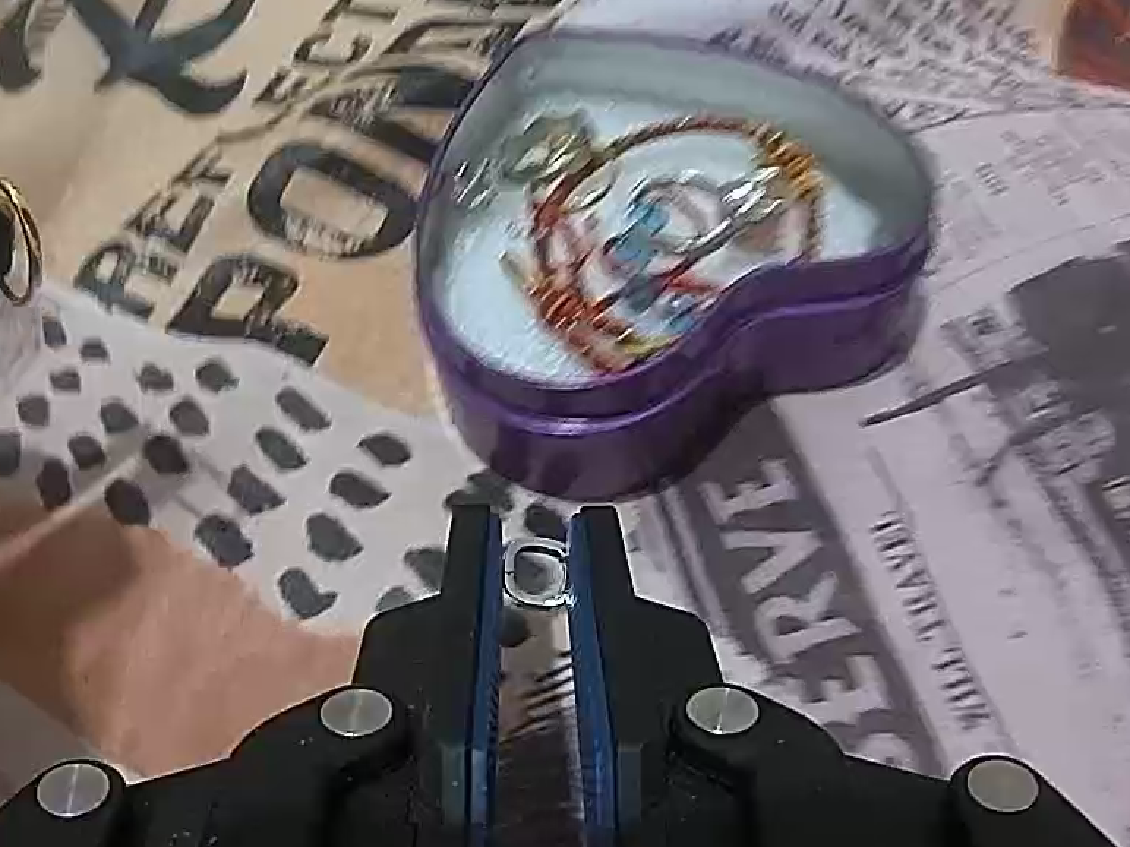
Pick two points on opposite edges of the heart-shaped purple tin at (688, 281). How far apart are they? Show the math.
Actual span ≈ 9.7 cm
Edges: (419, 225), (911, 328)
Apparent span = √((911 - 419)² + (328 - 225)²) = 503 px
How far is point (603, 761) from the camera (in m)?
0.074
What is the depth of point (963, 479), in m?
0.145
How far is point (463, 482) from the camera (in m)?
0.164
